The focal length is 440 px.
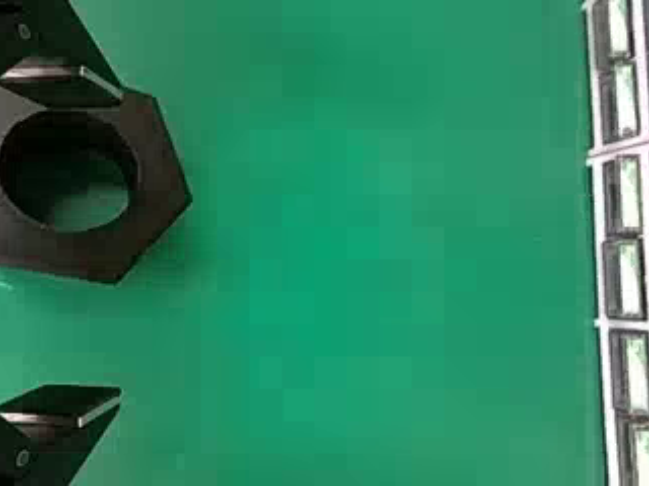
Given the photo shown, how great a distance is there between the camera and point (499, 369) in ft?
1.179

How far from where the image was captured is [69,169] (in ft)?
0.769

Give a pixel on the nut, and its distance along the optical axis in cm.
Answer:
(145, 191), 19.3 cm

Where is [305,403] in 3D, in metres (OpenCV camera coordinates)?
(-0.012, 0.105, 0.283)

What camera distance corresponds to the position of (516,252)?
0.380 metres

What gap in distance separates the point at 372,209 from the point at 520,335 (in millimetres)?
177

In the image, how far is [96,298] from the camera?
235mm

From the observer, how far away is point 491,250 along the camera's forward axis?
368 mm

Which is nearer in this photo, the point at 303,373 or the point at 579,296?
the point at 303,373

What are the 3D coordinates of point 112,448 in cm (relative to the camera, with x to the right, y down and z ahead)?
(-11.3, 11.0, 23.1)

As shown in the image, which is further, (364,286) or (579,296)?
(579,296)

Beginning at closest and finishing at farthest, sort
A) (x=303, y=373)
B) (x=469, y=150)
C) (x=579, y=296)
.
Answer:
(x=303, y=373)
(x=469, y=150)
(x=579, y=296)

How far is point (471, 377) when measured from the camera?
0.345 m

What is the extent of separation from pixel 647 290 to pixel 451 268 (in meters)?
0.187

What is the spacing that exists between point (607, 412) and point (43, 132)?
0.488 m

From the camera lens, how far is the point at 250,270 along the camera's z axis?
0.899ft

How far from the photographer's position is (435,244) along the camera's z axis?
34.2 centimetres

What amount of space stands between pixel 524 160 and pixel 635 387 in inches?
8.82
